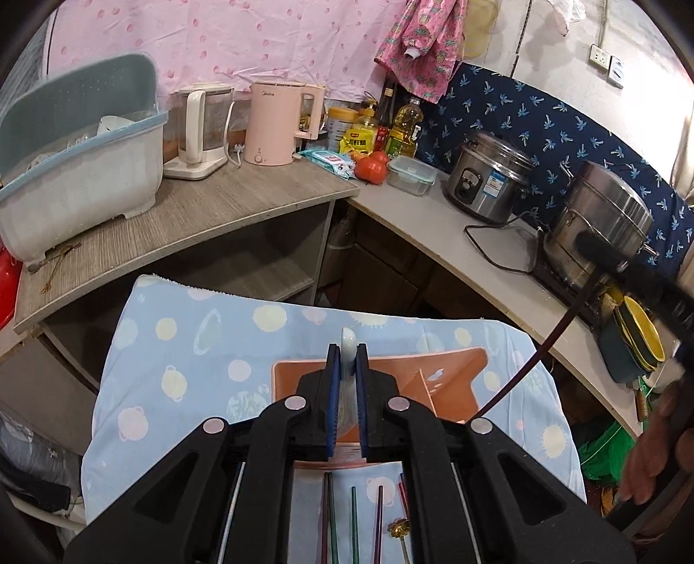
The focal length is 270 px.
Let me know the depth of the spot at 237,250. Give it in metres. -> 0.886
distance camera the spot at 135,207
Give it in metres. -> 0.372
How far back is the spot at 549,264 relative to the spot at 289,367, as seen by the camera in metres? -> 0.399
